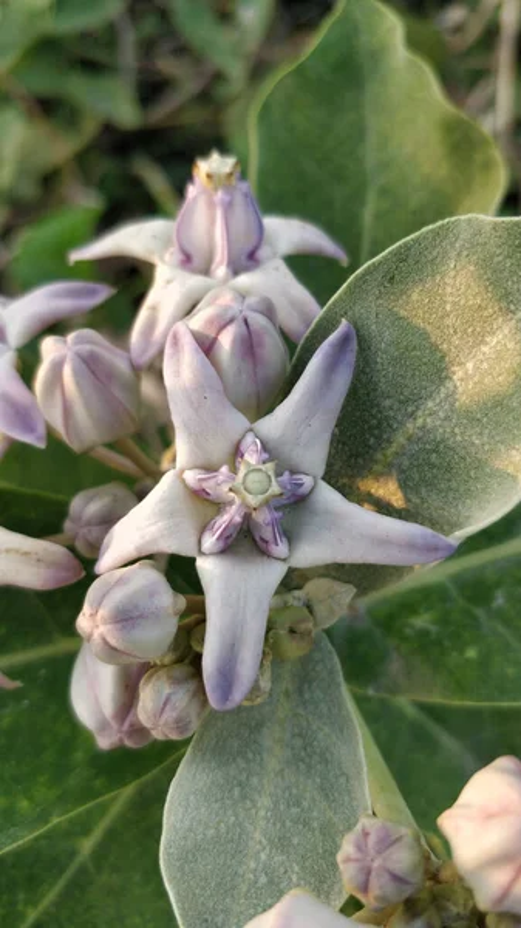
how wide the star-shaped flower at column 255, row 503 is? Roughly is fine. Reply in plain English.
5 centimeters

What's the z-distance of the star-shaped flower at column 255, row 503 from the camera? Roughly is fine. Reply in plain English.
Roughly 18 centimeters.

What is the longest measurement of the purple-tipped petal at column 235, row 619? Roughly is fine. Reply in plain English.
Looks like 2 centimeters.

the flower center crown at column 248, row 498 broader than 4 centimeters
no

